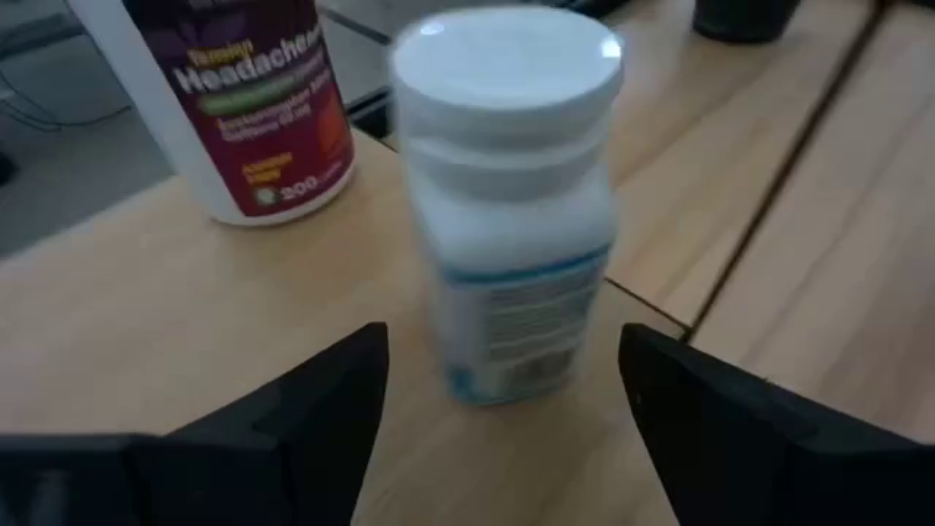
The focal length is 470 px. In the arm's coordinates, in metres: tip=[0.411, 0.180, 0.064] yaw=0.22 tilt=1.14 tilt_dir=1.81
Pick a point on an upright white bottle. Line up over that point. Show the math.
Upright white bottle: at (509, 205)
Going straight down, the gripper lands at: (513, 349)
Offset right in the picture: about -0.002 m
Offset up in the picture: about 0.000 m
Picture right, in the arm's axes = (cos(yaw), sin(yaw)) = (cos(0.22), sin(0.22)) = (0.976, 0.218)
Picture up, in the arm's axes = (-sin(yaw), cos(yaw)) = (-0.218, 0.976)
Move = offset right * picture right + offset up * picture up = -0.002 * (0.976, 0.218) + 0.000 * (-0.218, 0.976) = (-0.002, 0.000) m
New position = tip + move = (0.411, 0.180) + (-0.002, 0.000) = (0.409, 0.180) m
Length of the move = sqrt((-0.002)^2 + 0.000^2) = 0.002 m
Lined up already (within 0.02 m)? 0.002 < 0.02, so yes
